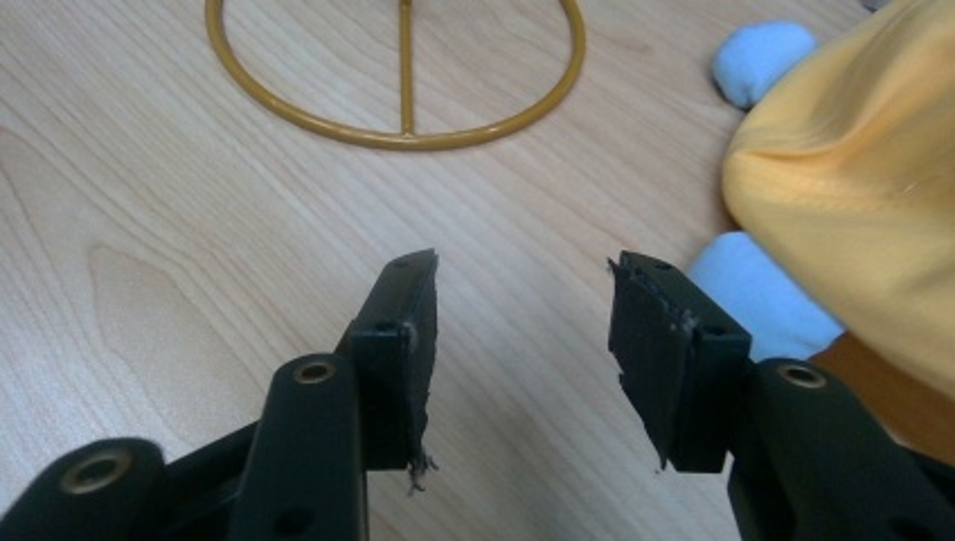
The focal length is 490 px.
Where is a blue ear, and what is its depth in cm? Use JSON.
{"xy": [764, 50], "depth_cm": 20.5}
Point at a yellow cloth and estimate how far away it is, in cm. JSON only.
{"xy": [841, 163], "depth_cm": 16.5}
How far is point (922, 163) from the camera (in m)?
0.144
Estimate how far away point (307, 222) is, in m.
0.159
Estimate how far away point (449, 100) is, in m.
0.193
